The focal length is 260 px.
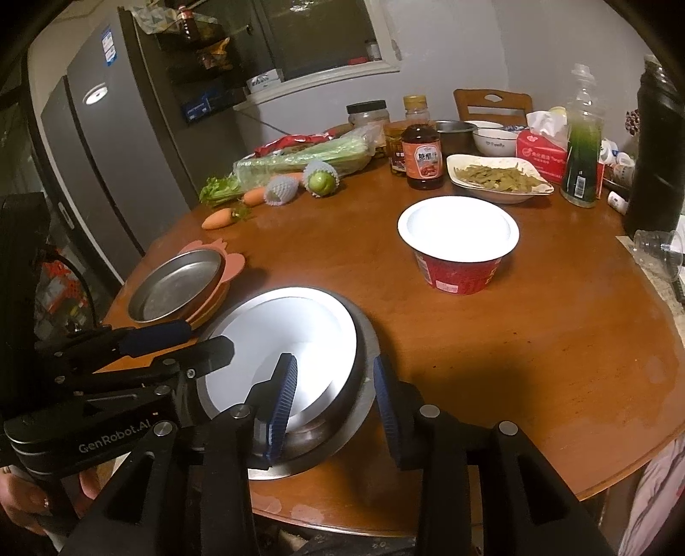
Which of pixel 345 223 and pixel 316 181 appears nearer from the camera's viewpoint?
pixel 345 223

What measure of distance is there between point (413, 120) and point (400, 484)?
16.75 inches

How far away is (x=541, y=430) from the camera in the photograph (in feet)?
0.386

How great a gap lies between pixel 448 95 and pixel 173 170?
136.2 centimetres

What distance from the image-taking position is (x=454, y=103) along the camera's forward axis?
104.1 cm

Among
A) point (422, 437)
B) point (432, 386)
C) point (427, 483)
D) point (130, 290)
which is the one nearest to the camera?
point (427, 483)

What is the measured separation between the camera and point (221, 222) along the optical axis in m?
0.446

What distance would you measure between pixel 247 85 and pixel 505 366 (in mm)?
1626

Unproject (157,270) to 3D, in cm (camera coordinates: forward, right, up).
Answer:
(30.6, -25.2, 3.0)

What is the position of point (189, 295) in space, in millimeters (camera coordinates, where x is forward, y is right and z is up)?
(276, -174, -4)

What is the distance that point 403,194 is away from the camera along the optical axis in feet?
1.259

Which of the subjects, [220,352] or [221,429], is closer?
[221,429]

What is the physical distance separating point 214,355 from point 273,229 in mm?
291

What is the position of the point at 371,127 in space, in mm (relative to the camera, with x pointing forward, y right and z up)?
(433, 64, 316)

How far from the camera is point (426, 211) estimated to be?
241 mm

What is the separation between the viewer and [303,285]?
280 mm

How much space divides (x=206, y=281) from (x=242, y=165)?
12.53 inches

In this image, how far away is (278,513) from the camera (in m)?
0.123

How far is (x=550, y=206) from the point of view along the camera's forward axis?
0.282 m

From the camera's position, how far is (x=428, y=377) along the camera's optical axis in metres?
0.173

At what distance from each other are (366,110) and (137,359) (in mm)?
616

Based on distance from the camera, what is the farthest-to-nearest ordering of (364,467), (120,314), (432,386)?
(120,314), (432,386), (364,467)
